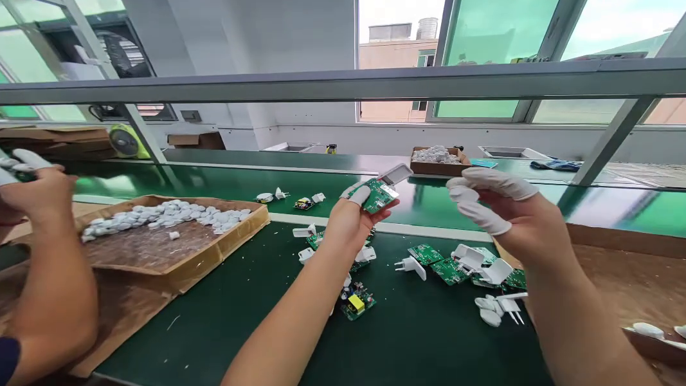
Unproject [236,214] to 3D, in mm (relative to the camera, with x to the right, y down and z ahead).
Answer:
(-285, 74, 581)

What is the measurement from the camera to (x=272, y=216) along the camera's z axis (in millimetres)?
609

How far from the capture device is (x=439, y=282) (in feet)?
1.183

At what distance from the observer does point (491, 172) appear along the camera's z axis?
142 millimetres

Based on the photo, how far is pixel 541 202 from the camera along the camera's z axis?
0.441ft

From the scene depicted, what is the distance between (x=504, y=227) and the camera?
0.472 feet

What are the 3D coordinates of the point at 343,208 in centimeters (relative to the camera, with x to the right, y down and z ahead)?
(0.2, 2.4, 24.3)

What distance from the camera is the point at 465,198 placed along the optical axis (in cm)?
15.6

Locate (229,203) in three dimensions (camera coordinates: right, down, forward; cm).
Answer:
(-32.1, 3.7, 61.2)

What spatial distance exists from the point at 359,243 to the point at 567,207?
1103 mm

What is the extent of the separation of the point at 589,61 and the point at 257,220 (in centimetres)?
71.6

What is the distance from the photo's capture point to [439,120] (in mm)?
2117

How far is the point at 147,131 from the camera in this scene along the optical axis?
1164 mm

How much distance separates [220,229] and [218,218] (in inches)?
2.15

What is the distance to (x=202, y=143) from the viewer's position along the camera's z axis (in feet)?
9.345
